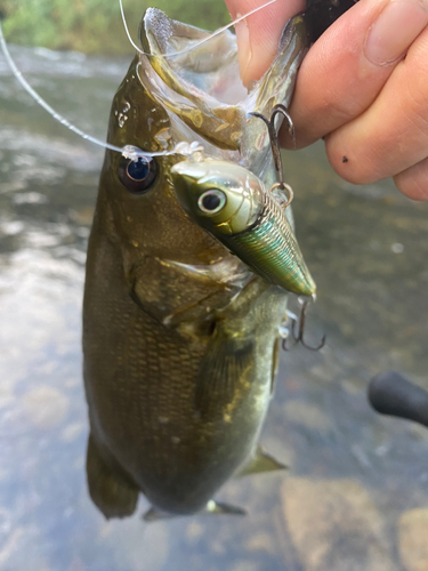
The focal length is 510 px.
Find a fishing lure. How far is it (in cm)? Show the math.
Position in the image: (243, 220)
Edge pixels: (183, 161), (315, 290)
Size in pixels = √((315 - 183)² + (290 - 161)²) = 185 px
True size ≈ 4.3 cm
Depth = focal length · true size / size in pixels = 510 · 4.3 / 185 = 11.9 cm
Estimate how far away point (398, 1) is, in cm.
13.3
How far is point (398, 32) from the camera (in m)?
0.14
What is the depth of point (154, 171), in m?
0.16
